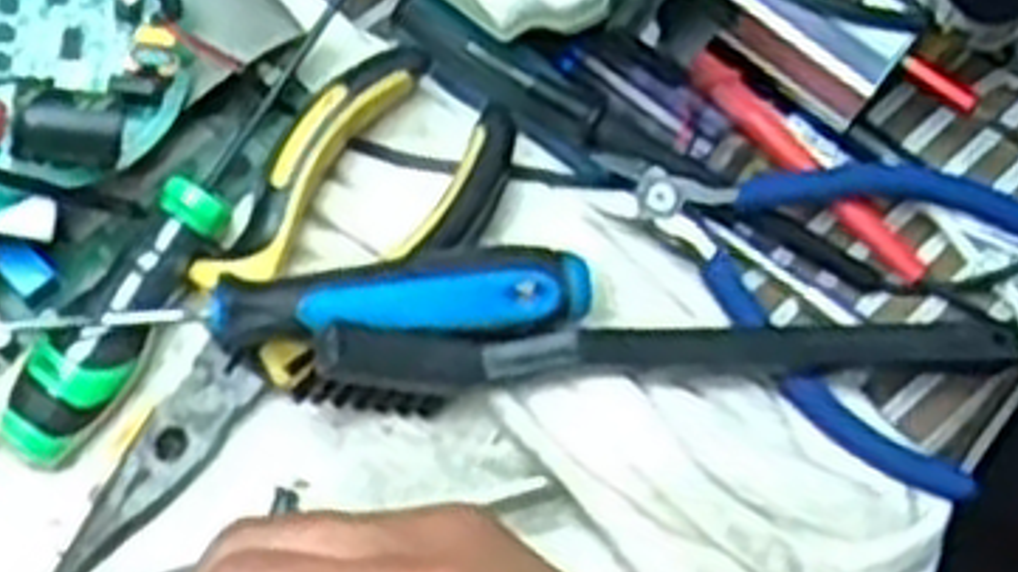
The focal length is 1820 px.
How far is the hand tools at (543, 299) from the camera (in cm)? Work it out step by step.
Endpoints: (304, 377), (1017, 338)
True size ≈ 17.8 cm
Apparent size = √((1017 − 304)² + (377 − 338)²) = 714 px
Depth = focal length × true size / apparent size = 1820 × 17.8 / 714 = 45.4 cm
